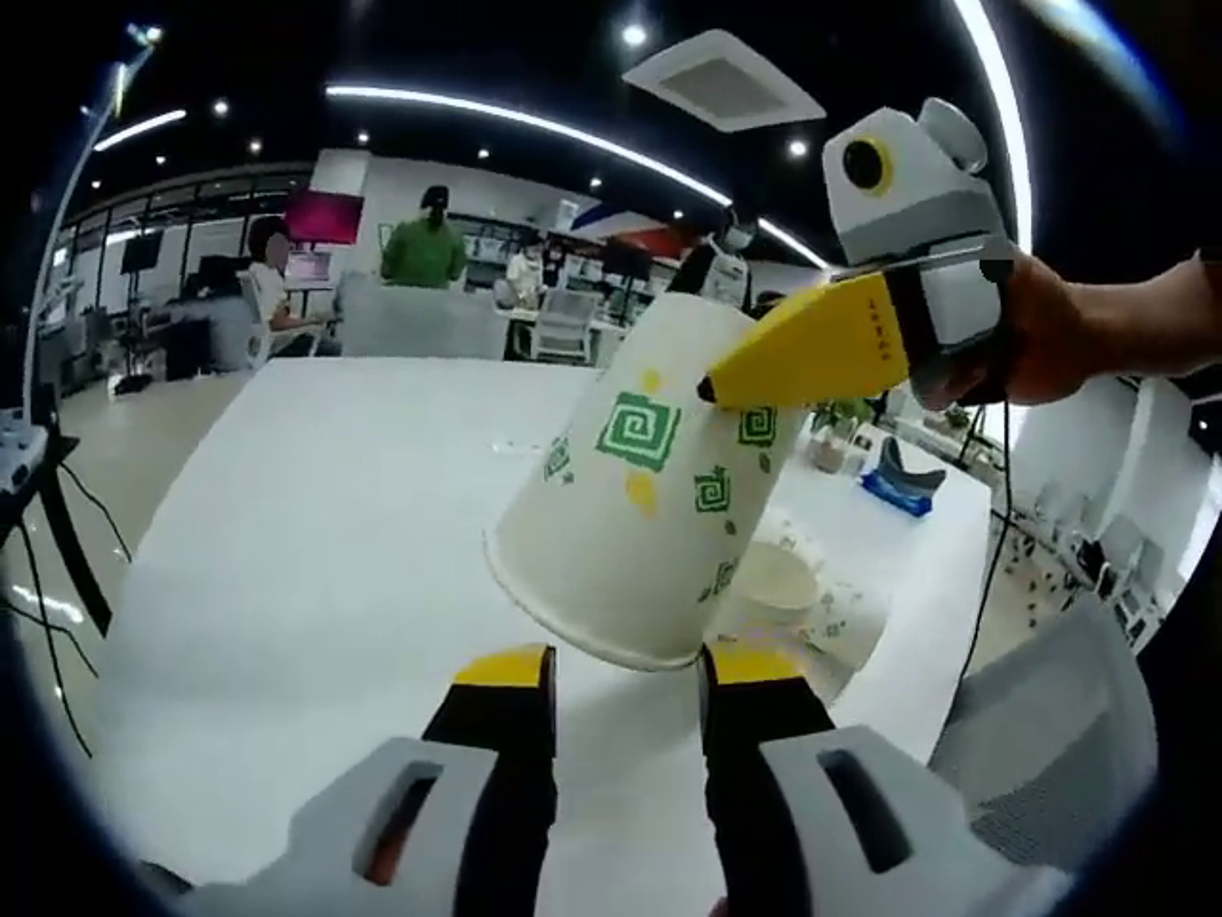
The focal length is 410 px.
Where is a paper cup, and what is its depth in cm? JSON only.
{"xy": [621, 539], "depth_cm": 8.4}
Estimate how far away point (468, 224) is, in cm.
428.8
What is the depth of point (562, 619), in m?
0.086
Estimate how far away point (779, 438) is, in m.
0.093
